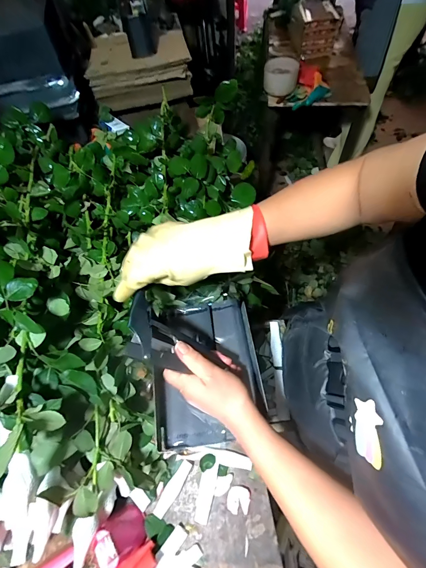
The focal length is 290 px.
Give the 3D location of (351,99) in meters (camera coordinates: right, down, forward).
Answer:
(0.541, -0.722, 1.142)

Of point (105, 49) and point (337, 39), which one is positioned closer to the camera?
point (105, 49)

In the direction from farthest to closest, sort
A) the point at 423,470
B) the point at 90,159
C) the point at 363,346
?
the point at 90,159 > the point at 363,346 > the point at 423,470

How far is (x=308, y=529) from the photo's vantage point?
29.7 cm

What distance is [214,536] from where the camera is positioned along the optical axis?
1.550 feet

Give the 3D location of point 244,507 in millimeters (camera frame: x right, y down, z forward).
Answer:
(53, 375, 490)

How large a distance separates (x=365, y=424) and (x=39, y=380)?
428 mm

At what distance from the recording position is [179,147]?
0.763 metres

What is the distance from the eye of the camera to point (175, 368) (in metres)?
0.386

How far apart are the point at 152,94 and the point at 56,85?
27.8 centimetres

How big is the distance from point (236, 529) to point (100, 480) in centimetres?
24.1

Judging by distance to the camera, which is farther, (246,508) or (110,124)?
(110,124)

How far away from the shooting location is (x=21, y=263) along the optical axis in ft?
1.529

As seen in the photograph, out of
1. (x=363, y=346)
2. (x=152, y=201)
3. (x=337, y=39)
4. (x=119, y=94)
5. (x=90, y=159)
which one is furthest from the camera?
(x=337, y=39)

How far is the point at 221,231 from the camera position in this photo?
35.9 centimetres

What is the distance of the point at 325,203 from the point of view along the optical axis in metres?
0.366

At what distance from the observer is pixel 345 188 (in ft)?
1.164

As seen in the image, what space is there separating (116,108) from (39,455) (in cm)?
99.2

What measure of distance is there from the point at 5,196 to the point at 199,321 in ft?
1.528

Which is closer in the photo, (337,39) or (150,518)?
(150,518)

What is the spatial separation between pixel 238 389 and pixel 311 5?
1.694 m

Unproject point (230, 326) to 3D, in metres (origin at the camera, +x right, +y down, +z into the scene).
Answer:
(0.030, 0.071, 0.488)

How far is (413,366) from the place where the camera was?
0.669 ft
